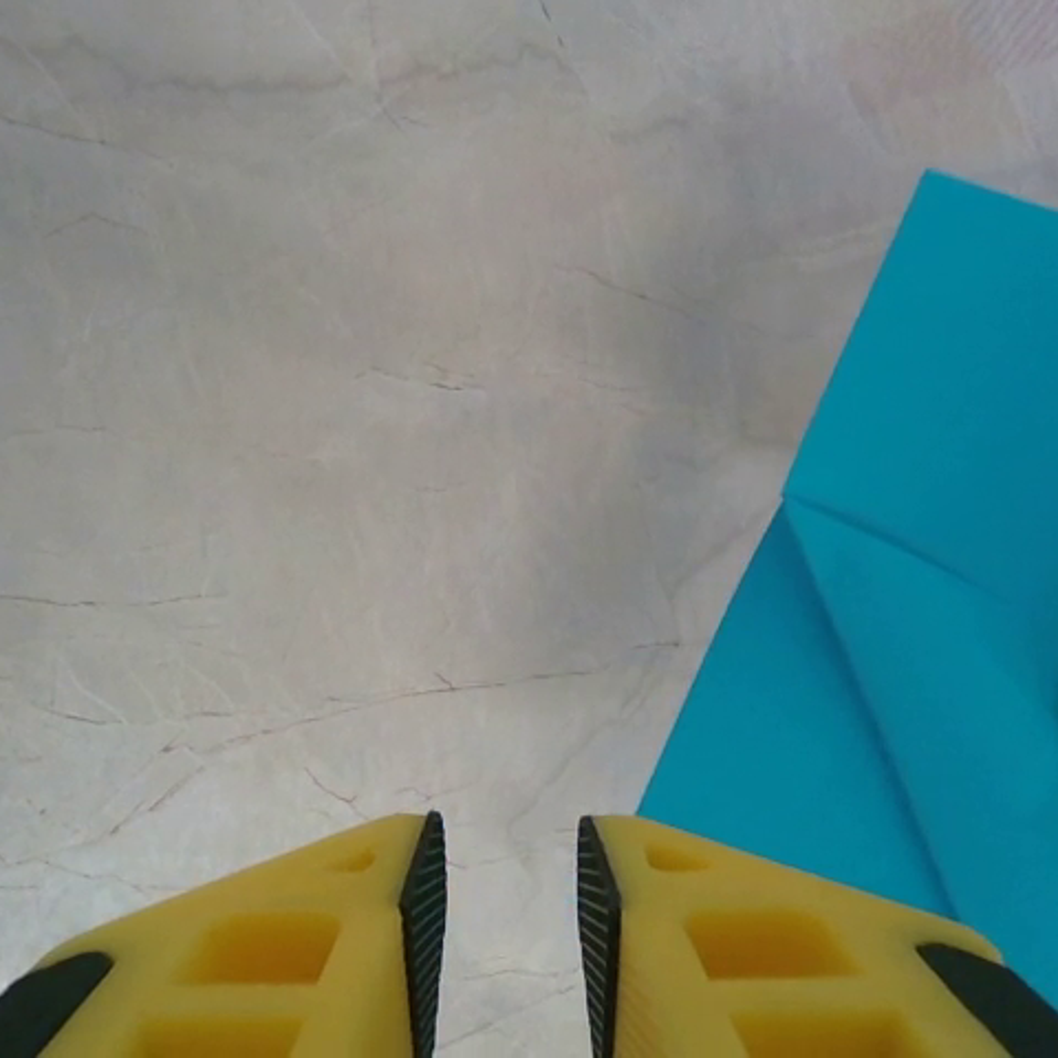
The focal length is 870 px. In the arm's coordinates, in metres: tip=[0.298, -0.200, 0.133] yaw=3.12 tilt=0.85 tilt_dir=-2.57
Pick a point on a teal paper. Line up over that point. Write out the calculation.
Teal paper: pixel (992, 534)
Going straight down, the gripper lands at: (122, 697)
Offset right in the image: about 0.143 m
Offset up in the image: about 0.032 m
Image right, in the arm's axes = (cos(yaw), sin(yaw)) = (cos(3.12), sin(3.12)) = (-1.000, 0.022)
Image up, in the arm's axes = (-sin(yaw), cos(yaw)) = (-0.022, -1.000)
Move = offset right * image right + offset up * image up = 0.143 * (-1.000, 0.022) + 0.032 * (-0.022, -1.000) = (-0.144, -0.029) m
Target = tip + move = (0.298, -0.200) + (-0.144, -0.029) = (0.154, -0.229) m
Distance to move = sqrt((-0.144)^2 + (-0.029)^2) = 0.147 m
Lined up already (within 0.02 m)? 0.147 >= 0.02, so no
